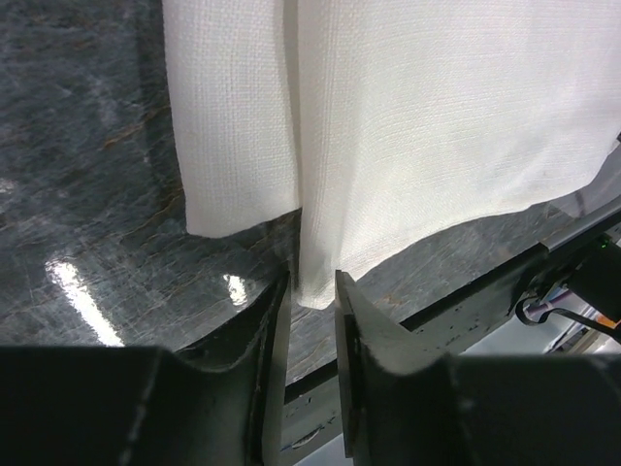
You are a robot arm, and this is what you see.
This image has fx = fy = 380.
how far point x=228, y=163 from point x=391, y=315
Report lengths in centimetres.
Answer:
16.8 centimetres
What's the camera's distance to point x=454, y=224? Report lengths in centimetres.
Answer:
19.5 centimetres
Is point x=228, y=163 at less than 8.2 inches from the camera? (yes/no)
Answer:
Yes
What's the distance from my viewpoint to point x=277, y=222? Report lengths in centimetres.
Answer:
13.1 centimetres
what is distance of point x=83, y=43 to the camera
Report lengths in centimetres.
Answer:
7.2 centimetres
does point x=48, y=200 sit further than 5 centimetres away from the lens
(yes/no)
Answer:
Yes
